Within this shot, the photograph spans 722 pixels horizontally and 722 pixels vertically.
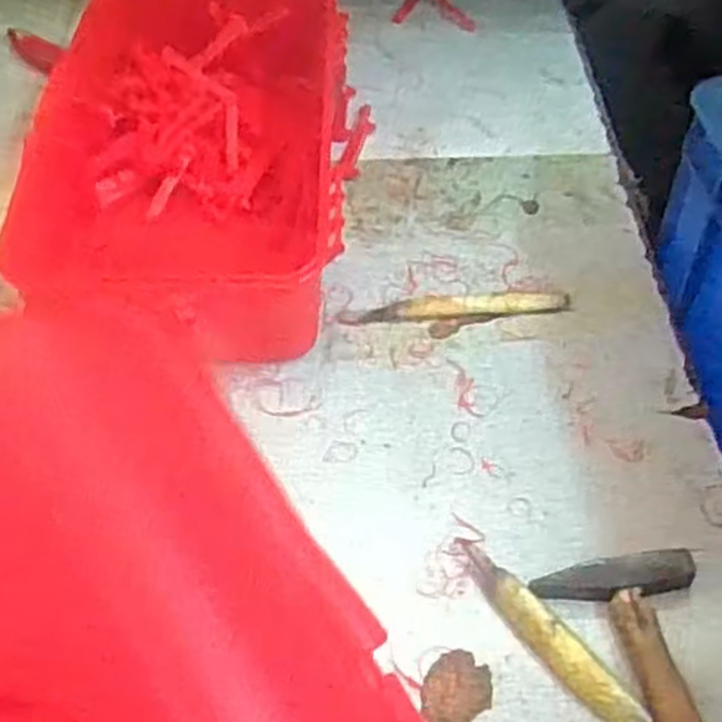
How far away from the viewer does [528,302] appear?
2.100ft

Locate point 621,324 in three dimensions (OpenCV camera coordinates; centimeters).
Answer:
(18.2, -2.6, 63.2)

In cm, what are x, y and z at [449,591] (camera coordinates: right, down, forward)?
(4.9, 12.8, 50.3)

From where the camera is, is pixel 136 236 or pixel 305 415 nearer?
pixel 305 415

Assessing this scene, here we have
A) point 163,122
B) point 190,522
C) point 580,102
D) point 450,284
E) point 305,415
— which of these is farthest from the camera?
point 580,102

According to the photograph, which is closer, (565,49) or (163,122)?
(163,122)

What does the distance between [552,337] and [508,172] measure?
18.2cm

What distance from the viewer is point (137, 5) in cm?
76.1

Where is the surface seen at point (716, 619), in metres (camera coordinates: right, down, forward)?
(0.193, 0.141, 0.486)

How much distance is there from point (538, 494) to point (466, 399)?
84 millimetres

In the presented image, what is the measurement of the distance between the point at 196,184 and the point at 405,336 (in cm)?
20.7

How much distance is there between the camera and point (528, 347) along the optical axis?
2.030 ft

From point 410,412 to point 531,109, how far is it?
1.146 feet

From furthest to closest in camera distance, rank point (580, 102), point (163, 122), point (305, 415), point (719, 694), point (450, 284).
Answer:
1. point (580, 102)
2. point (163, 122)
3. point (450, 284)
4. point (305, 415)
5. point (719, 694)

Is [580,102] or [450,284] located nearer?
[450,284]

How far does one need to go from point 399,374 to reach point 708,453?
0.665 feet

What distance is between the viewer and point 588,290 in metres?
0.652

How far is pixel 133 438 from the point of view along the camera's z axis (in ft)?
0.853

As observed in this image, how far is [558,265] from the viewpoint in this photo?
2.199 feet

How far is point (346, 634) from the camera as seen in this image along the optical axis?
27.4 centimetres

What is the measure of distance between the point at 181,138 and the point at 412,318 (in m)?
0.240

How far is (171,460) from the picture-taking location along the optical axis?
26.3 centimetres

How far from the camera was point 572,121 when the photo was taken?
790 mm
